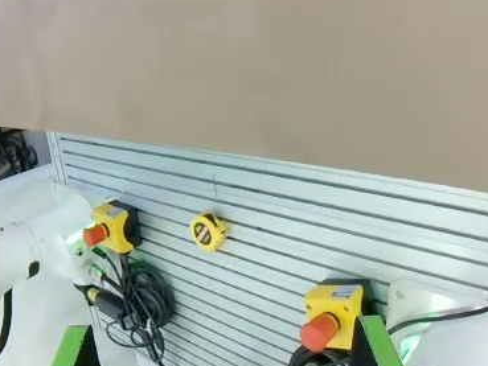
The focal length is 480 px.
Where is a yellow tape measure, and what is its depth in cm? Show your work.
Position in the image: (209, 230)
Edge pixels: (194, 218), (221, 245)
Size in pixels = √((221 − 194)² + (245 − 218)²) = 38 px
Actual size ≈ 6.2 cm
Distance from the camera = focal length × actual size ÷ size in pixels = 480 × 6.2 ÷ 38 = 78.3 cm
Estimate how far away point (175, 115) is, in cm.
53.1
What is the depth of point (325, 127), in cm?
40.6
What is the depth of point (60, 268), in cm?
95.8
